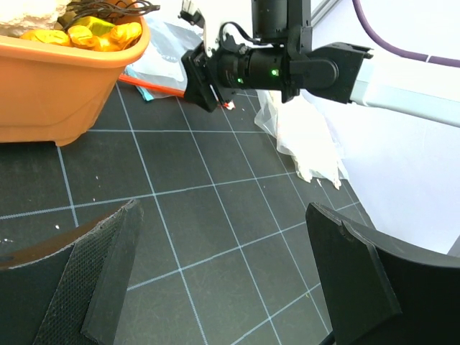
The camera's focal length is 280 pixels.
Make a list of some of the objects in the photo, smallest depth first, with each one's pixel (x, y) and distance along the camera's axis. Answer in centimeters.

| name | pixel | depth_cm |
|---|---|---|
| gold foil package | [90, 33] | 23.8 |
| orange plastic bin | [55, 93] | 25.0 |
| orange stick | [123, 77] | 45.6 |
| white plastic bag | [300, 131] | 69.8 |

